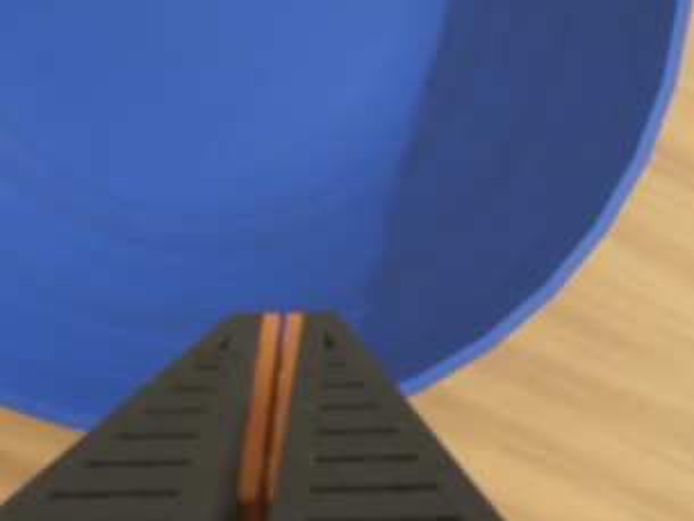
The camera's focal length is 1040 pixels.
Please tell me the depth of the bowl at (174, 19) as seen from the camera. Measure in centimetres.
Around 21.1 centimetres
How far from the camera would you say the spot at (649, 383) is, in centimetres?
Around 23.6 centimetres
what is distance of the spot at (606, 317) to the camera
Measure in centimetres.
Around 23.3 centimetres
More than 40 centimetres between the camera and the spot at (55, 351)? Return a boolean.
False
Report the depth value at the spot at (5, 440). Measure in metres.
Around 0.213 metres
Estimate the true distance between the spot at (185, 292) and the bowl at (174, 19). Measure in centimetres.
Around 5.5 centimetres
